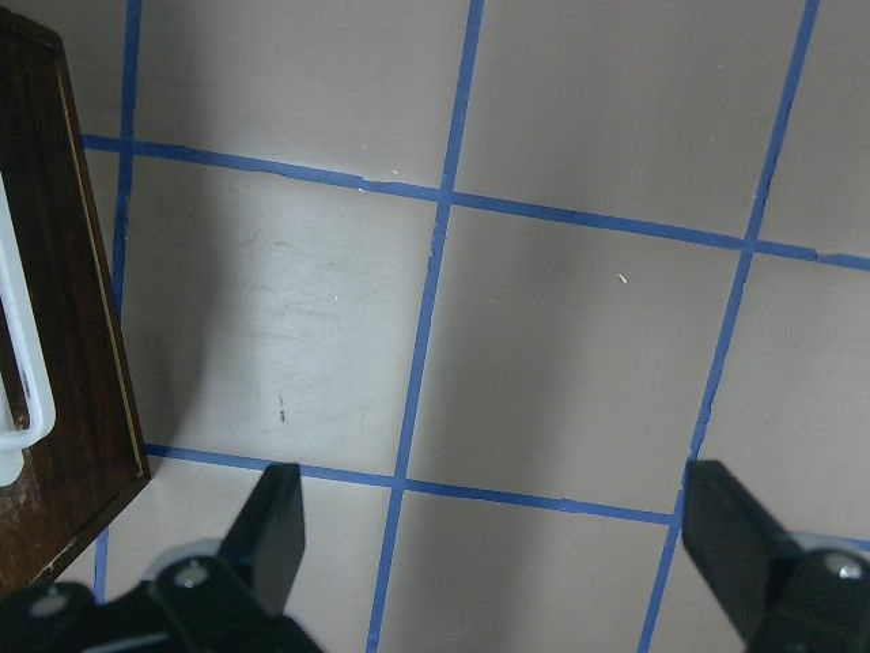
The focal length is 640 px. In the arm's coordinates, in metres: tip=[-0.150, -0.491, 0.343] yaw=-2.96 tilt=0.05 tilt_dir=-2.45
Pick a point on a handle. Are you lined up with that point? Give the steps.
Handle: at (37, 422)
Spot straight below the gripper: (451, 296)
Gap right in the picture ≈ -0.223 m
Gap up in the picture ≈ -0.039 m
Picture right, in the arm's axes = (cos(yaw), sin(yaw)) = (cos(-2.96), sin(-2.96)) = (-0.984, -0.181)
Picture up, in the arm's axes = (-sin(yaw), cos(yaw)) = (0.181, -0.984)
Move = gap right · picture right + gap up · picture up = -0.223 · (-0.984, -0.181) + (-0.039) · (0.181, -0.984) = (0.212, 0.079) m
New position = tip + move = (-0.150, -0.491) + (0.212, 0.079) = (0.062, -0.412) m
Length of the move = √(0.212² + 0.079²) = 0.226 m
Lined up (within 0.02 m)? 0.226 ≥ 0.02, so no
